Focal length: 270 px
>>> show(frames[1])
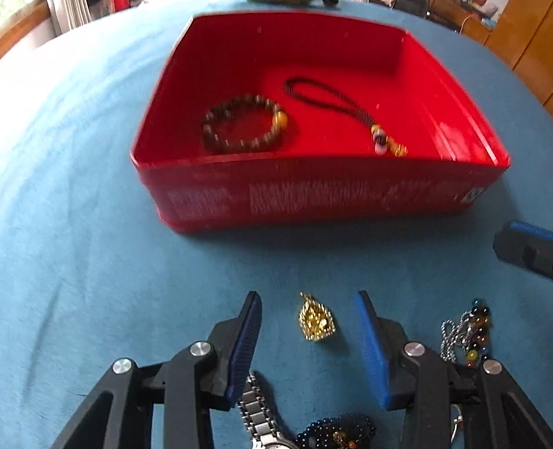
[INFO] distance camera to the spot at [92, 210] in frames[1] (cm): 17.7
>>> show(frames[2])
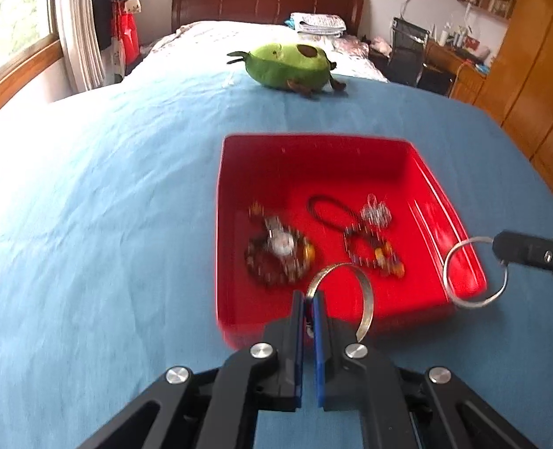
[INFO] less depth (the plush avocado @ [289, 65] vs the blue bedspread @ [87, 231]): blue bedspread
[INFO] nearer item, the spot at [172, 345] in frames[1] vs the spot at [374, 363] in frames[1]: spot at [374, 363] in frames[1]
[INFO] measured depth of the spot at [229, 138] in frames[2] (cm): 30.6
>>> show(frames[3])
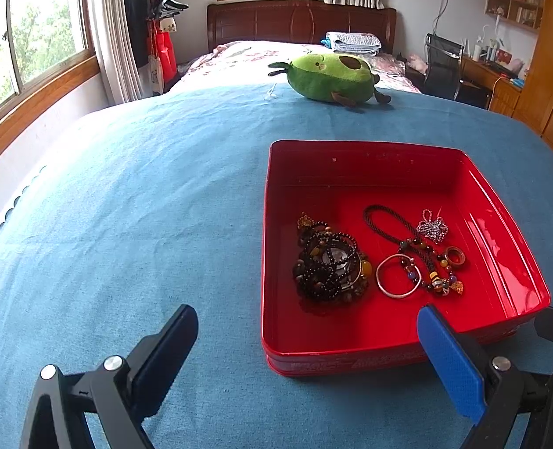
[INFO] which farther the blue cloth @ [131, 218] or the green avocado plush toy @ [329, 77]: green avocado plush toy
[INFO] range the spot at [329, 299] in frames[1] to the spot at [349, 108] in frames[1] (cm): 19.0
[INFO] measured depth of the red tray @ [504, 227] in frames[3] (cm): 21.2
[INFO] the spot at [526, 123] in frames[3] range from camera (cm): 125.7
